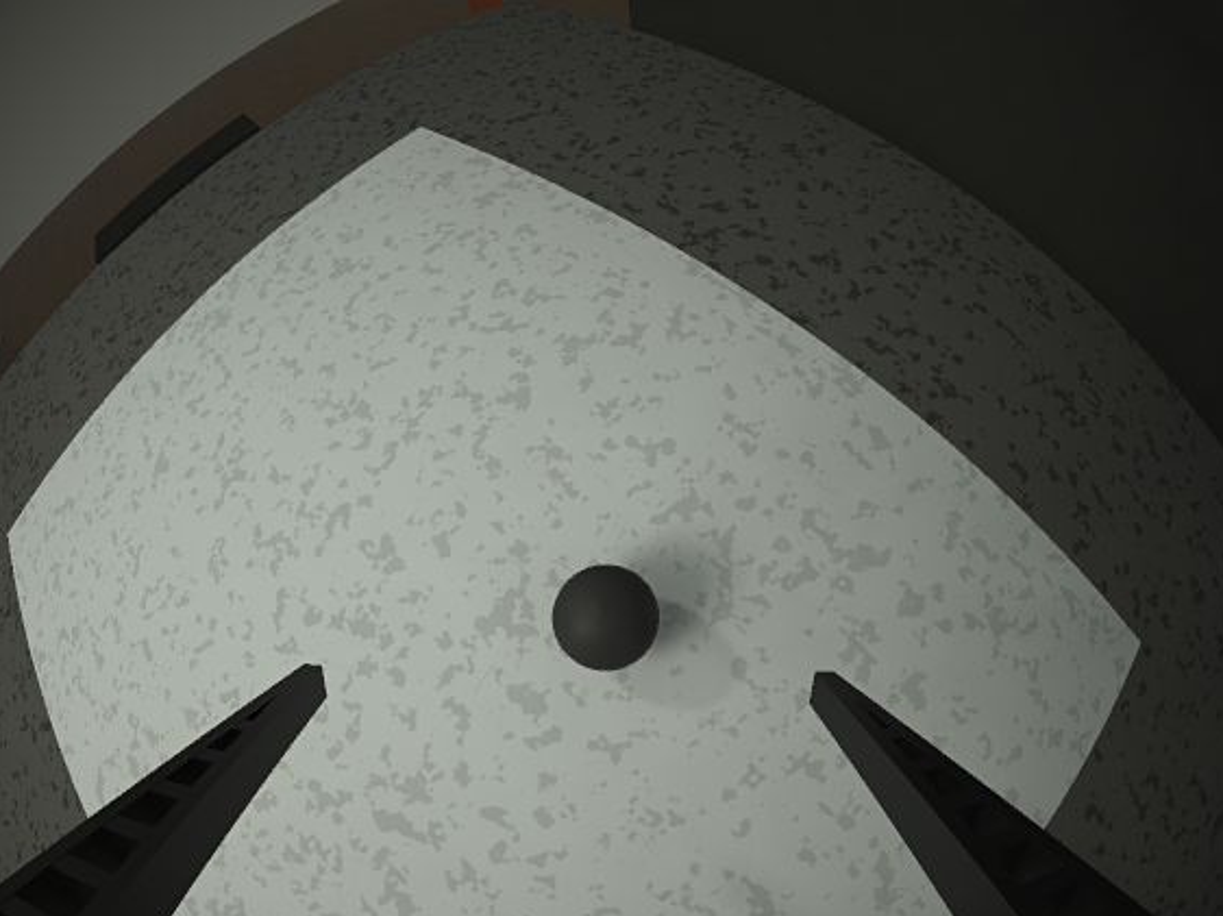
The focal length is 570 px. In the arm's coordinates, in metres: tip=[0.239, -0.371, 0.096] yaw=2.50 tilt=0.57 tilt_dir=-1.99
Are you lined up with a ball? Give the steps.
Ball: at (606, 616)
Spot straight below the gripper: (602, 704)
Offset right in the picture ≈ 0.004 m
Offset up in the picture ≈ 0.025 m
Picture right, in the arm's axes = (cos(yaw), sin(yaw)) = (cos(2.50), sin(2.50)) = (-0.801, 0.598)
Picture up, in the arm's axes = (-sin(yaw), cos(yaw)) = (-0.598, -0.801)
Move = offset right × picture right + offset up × picture up = 0.004 × (-0.801, 0.598) + 0.025 × (-0.598, -0.801) = (-0.018, -0.018) m
Goal = tip + move = (0.239, -0.371) + (-0.018, -0.018) = (0.221, -0.389) m
Length of the move = √((-0.018)² + (-0.018)²) = 0.025 m
Lined up (within 0.02 m)? 0.025 ≥ 0.02, so no
